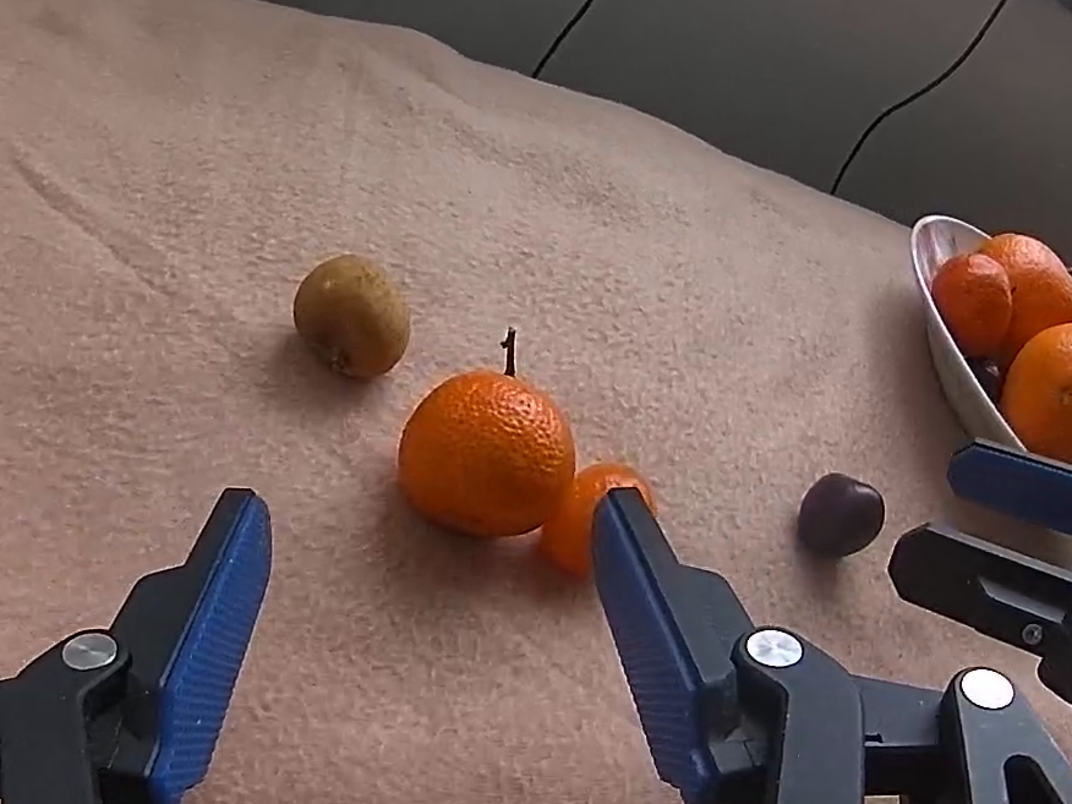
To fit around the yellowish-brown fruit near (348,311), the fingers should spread 0.9 in.
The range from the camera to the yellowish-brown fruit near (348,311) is 6.7 in.
